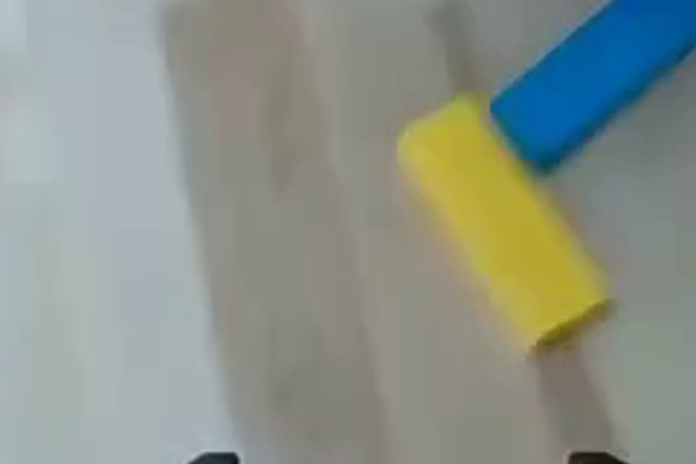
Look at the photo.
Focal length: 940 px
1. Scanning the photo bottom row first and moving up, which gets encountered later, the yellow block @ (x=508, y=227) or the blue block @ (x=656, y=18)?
The blue block
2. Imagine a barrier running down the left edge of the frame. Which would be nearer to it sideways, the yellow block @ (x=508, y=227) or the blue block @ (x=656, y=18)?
The yellow block
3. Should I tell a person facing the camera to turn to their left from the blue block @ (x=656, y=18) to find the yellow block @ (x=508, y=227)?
No
